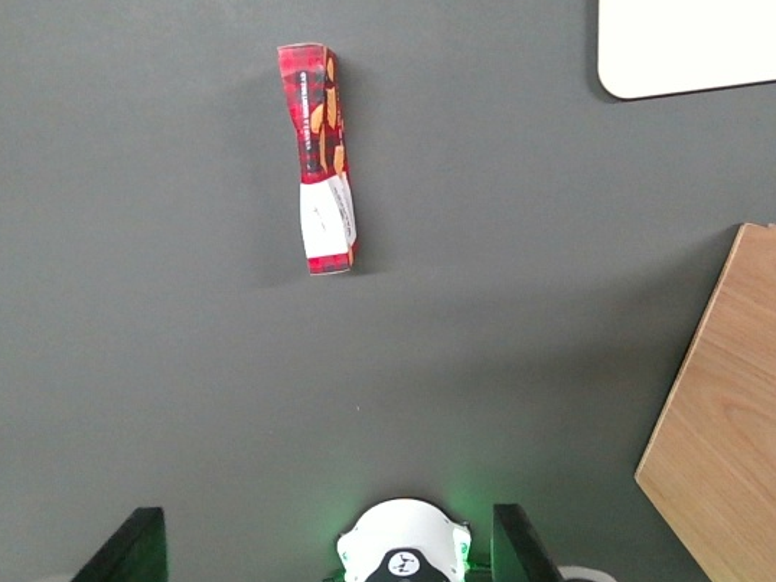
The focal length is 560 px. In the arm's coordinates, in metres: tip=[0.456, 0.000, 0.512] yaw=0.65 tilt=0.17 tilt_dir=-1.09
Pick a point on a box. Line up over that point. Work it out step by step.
Box: at (318, 160)
Where the gripper would land: (364, 231)
Error right in the picture: about -0.040 m
Error up in the picture: about 0.082 m
Picture right, in the arm's axes = (cos(yaw), sin(yaw)) = (cos(0.65), sin(0.65)) = (0.796, 0.605)
Picture up, in the arm's axes = (-sin(yaw), cos(yaw)) = (-0.605, 0.796)
Move = error right * picture right + error up * picture up = -0.040 * (0.796, 0.605) + 0.082 * (-0.605, 0.796) = (-0.081, 0.041) m
New position = tip + move = (0.456, 0.000) + (-0.081, 0.041) = (0.375, 0.041) m
Length of the move = sqrt((-0.081)^2 + 0.041^2) = 0.091 m
Lined up before moving (within 0.02 m)? 0.091 >= 0.02, so no
